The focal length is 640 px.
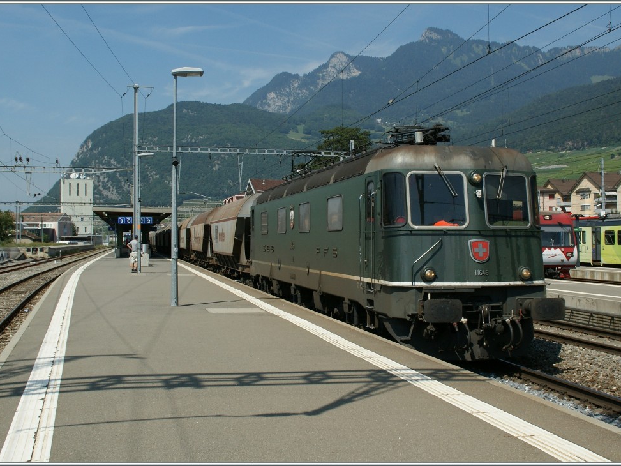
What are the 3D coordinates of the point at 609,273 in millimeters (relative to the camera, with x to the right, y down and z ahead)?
(12247, 1661, 26331)

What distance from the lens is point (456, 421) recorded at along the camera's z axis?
235 inches

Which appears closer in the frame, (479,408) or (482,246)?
(479,408)

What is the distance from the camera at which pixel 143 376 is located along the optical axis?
25.7 feet

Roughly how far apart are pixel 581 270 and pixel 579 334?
16.4 metres

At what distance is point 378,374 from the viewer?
26.0 ft

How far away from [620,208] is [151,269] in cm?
6616

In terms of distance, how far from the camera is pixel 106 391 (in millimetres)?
7103

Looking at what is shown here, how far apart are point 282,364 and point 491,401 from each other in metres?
2.88

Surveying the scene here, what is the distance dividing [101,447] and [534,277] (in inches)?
267

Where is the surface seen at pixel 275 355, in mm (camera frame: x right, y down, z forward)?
(-497, 1741, 9137)

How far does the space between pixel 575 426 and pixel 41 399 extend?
17.4 feet

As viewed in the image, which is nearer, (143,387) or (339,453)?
(339,453)

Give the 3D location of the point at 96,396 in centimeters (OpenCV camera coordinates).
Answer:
(-228, 174, 690)

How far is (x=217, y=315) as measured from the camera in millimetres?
13679

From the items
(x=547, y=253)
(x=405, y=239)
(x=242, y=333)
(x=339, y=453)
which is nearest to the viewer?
(x=339, y=453)

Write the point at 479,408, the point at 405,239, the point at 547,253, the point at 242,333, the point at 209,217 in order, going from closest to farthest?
the point at 479,408
the point at 405,239
the point at 242,333
the point at 547,253
the point at 209,217

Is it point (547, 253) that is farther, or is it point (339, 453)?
point (547, 253)

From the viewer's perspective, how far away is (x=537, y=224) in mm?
9842

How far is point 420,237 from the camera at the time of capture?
30.5 feet

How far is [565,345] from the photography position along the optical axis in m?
12.1

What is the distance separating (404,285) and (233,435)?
4.28 meters

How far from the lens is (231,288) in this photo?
69.0ft
